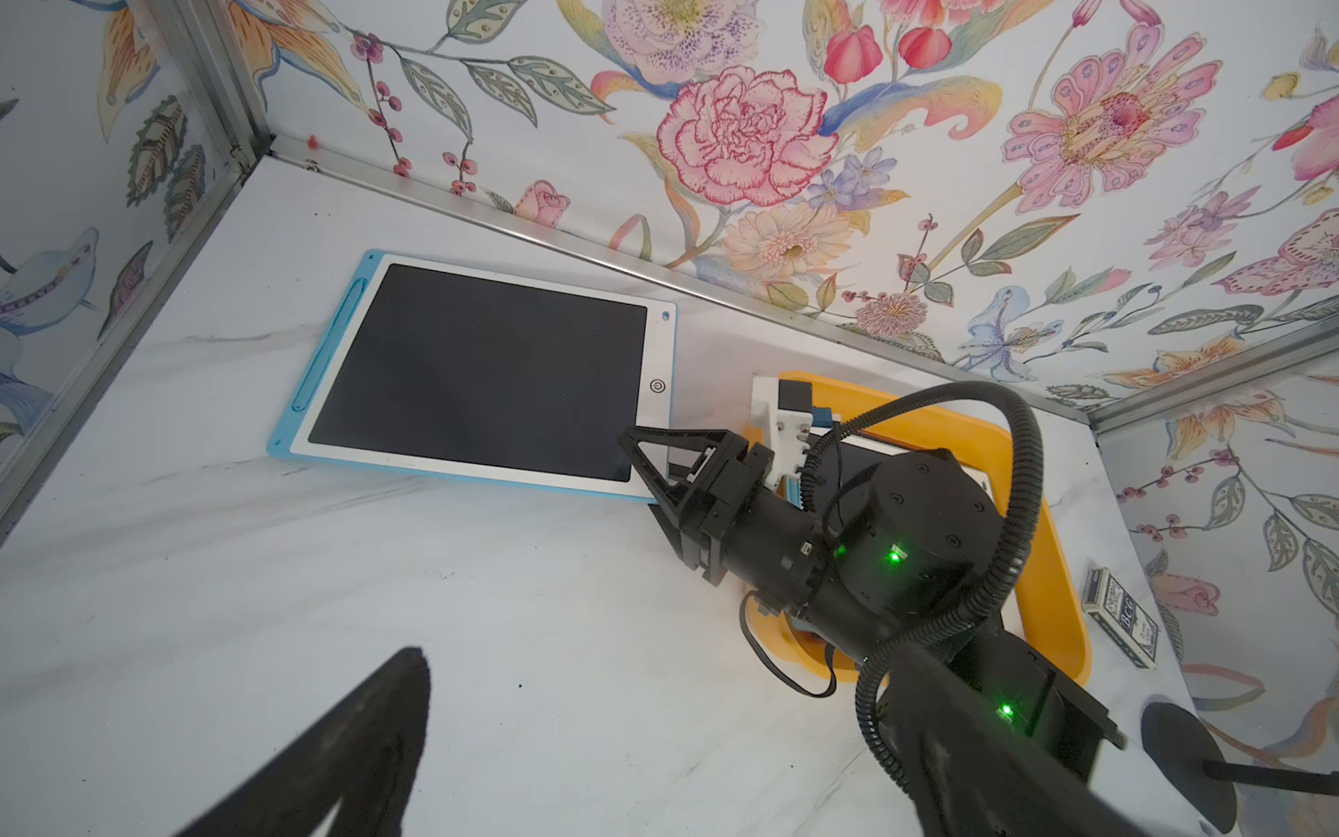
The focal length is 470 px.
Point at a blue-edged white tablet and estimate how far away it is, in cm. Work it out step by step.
Pixel: (476, 373)
Edge pixels: (317, 352), (670, 394)
Span in pixels = √((670 − 317)² + (394 − 352)²) = 355 px
Real span ≈ 29.8 cm
Depth = focal length × real span / span in pixels = 470 × 29.8 / 355 = 39.5 cm
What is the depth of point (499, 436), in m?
0.393
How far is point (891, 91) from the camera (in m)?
0.388
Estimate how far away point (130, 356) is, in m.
0.327
